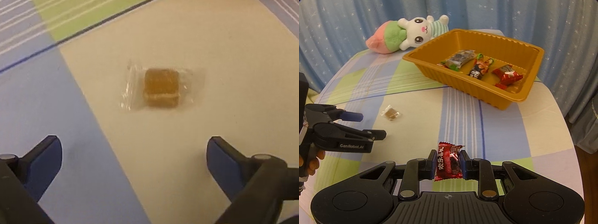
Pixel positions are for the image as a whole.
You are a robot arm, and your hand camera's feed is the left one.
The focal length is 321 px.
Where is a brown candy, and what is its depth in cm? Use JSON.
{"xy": [161, 83], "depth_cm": 18.6}
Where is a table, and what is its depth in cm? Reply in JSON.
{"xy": [228, 16], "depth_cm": 22.2}
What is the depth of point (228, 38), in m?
0.212
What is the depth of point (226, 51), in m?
0.206
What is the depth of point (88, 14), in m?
0.234
